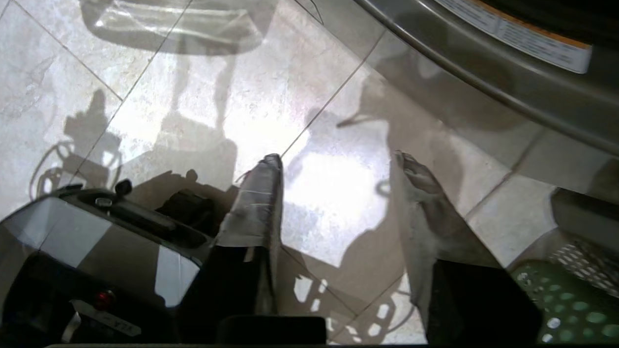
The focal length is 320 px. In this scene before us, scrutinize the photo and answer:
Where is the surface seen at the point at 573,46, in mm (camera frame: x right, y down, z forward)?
(173, -84, 207)

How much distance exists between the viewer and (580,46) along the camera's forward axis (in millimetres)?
205

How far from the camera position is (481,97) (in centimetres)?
29.3

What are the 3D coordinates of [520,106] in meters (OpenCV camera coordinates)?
(0.172, -0.055, 0.257)

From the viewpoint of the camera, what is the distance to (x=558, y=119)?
239mm

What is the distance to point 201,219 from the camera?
0.579 meters

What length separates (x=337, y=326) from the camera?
65.5 centimetres

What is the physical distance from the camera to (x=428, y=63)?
0.305m

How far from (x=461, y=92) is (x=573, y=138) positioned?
0.106 meters

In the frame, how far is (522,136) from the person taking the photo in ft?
1.054

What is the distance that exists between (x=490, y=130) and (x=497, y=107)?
111 millimetres

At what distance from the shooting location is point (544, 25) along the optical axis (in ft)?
0.700

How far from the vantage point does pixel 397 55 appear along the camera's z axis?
364 millimetres

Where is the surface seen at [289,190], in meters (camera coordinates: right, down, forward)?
(-0.039, 0.033, 0.634)
